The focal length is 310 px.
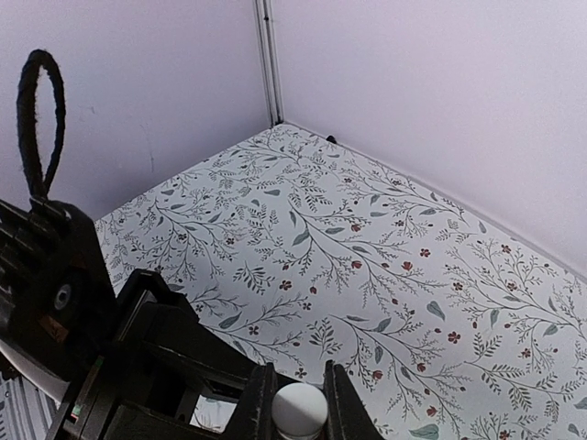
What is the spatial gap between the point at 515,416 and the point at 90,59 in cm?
86.8

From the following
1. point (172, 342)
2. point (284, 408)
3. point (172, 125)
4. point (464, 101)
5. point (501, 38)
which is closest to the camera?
point (284, 408)

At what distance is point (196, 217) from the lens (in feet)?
1.798

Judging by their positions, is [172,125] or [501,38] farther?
[172,125]

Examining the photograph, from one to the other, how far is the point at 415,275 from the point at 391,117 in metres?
0.318

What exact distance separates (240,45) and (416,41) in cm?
42.6

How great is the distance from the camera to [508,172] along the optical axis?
0.428m

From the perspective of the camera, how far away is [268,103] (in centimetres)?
81.4

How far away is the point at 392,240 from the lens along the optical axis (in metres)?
0.467

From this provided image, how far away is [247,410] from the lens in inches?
2.65

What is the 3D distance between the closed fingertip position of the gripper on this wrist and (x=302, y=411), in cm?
2.3

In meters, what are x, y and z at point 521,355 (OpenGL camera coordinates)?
(0.288, -0.174, -0.298)

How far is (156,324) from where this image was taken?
0.110m

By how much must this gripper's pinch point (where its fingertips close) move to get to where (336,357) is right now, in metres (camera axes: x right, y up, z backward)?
(0.048, -0.112, -0.247)

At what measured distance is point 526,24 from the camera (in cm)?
28.6

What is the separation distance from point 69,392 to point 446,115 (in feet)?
1.880

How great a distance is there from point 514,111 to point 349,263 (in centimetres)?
34.5

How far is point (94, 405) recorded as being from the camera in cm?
8.5

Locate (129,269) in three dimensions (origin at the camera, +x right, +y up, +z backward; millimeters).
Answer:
(-274, -87, -466)

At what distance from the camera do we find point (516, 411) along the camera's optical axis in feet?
0.817

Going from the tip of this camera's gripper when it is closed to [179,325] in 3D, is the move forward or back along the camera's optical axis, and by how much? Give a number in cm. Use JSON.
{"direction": "forward", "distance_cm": 1.9}

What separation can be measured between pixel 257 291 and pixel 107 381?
33.1 centimetres

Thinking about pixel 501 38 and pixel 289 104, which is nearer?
pixel 501 38

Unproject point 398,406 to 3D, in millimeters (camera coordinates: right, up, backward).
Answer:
(114, -206, -286)

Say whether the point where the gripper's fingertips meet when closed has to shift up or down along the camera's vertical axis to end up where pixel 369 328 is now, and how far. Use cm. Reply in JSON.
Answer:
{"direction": "down", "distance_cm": 8.5}

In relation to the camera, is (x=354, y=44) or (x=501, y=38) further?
(x=354, y=44)

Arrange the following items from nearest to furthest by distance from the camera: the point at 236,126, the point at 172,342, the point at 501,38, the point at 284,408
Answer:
the point at 284,408
the point at 172,342
the point at 501,38
the point at 236,126
